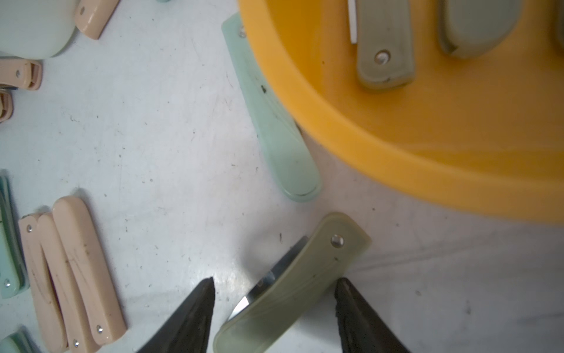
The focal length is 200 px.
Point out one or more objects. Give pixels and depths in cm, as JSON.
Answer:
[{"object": "olive-grey knife", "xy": [293, 283], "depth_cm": 8.9}]

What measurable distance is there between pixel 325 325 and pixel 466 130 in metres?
0.100

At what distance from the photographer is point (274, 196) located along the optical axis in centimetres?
10.4

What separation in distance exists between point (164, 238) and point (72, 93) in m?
0.129

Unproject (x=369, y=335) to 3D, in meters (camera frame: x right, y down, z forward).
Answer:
(0.030, 0.048, 0.064)

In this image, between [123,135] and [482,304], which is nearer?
[482,304]

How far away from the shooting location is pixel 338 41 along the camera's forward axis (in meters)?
0.093

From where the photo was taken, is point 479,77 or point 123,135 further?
point 123,135

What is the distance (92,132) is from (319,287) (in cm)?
17.8

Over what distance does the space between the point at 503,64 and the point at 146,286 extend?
20.6 centimetres

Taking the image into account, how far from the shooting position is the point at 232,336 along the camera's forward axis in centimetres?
9.7

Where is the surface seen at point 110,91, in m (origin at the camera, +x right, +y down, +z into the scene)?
(-0.115, -0.055, 0.138)

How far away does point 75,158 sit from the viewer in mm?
147

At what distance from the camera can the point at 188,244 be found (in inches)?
4.65

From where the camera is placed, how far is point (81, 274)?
0.424 ft

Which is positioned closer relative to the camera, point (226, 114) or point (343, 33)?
point (343, 33)

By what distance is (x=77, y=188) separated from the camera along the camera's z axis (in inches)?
5.74

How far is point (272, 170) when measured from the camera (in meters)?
0.099
